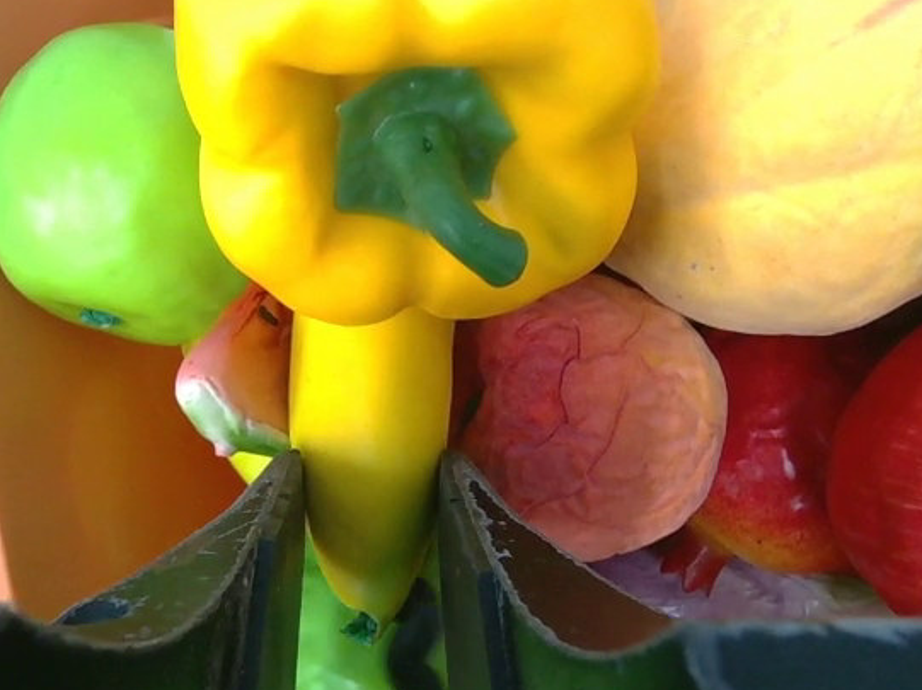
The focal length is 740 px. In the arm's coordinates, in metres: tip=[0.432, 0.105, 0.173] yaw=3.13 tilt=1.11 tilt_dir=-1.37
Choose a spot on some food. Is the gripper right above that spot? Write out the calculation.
Food: at (834, 138)
Where the gripper would land: (376, 466)
Gap right in the picture ≈ 0.082 m
Gap up in the picture ≈ 0.048 m
Picture right, in the arm's axes = (cos(yaw), sin(yaw)) = (cos(3.13), sin(3.13)) = (-1.000, 0.012)
Picture up, in the arm's axes = (-sin(yaw), cos(yaw)) = (-0.012, -1.000)
Move = gap right × picture right + gap up × picture up = 0.082 × (-1.000, 0.012) + 0.048 × (-0.012, -1.000) = (-0.083, -0.047) m
New position = tip + move = (0.432, 0.105) + (-0.083, -0.047) = (0.349, 0.058) m
Distance to move = √((-0.083)² + (-0.047)²) = 0.095 m
Lined up (within 0.02 m)? 0.095 ≥ 0.02, so no
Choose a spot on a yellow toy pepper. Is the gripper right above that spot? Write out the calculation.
Yellow toy pepper: at (418, 86)
Where the gripper would land: (376, 466)
Gap right in the picture ≈ 0.027 m
Gap up in the picture ≈ 0.048 m
Picture right, in the arm's axes = (cos(yaw), sin(yaw)) = (cos(3.13), sin(3.13)) = (-1.000, 0.012)
Picture up, in the arm's axes = (-sin(yaw), cos(yaw)) = (-0.012, -1.000)
Move = gap right × picture right + gap up × picture up = 0.027 × (-1.000, 0.012) + 0.048 × (-0.012, -1.000) = (-0.028, -0.048) m
New position = tip + move = (0.432, 0.105) + (-0.028, -0.048) = (0.404, 0.057) m
Distance to move = √((-0.028)² + (-0.048)²) = 0.056 m
Lined up (within 0.02 m)? 0.056 ≥ 0.02, so no
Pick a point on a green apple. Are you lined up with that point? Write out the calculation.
Green apple: at (106, 253)
Where the gripper would land: (376, 466)
Gap right in the picture ≈ -0.063 m
Gap up in the picture ≈ 0.048 m
Picture right, in the arm's axes = (cos(yaw), sin(yaw)) = (cos(3.13), sin(3.13)) = (-1.000, 0.012)
Picture up, in the arm's axes = (-sin(yaw), cos(yaw)) = (-0.012, -1.000)
Move = gap right × picture right + gap up × picture up = -0.063 × (-1.000, 0.012) + 0.048 × (-0.012, -1.000) = (0.062, -0.049) m
New position = tip + move = (0.432, 0.105) + (0.062, -0.049) = (0.494, 0.056) m
Distance to move = √(0.062² + (-0.049)²) = 0.079 m
Lined up (within 0.02 m)? 0.079 ≥ 0.02, so no
